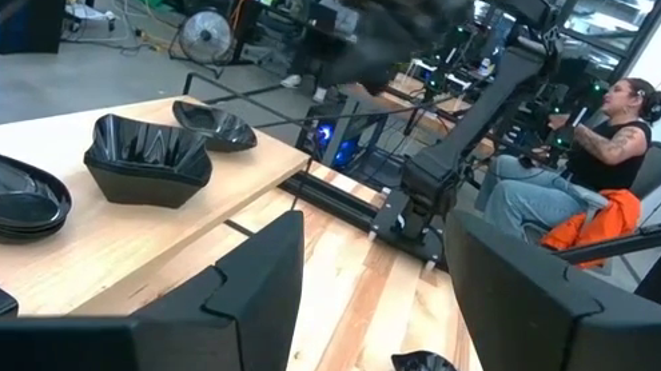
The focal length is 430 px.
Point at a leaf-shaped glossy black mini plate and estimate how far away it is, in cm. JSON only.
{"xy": [208, 120], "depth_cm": 48.6}
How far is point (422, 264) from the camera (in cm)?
71.3
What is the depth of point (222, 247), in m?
0.57
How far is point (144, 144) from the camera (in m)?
0.37
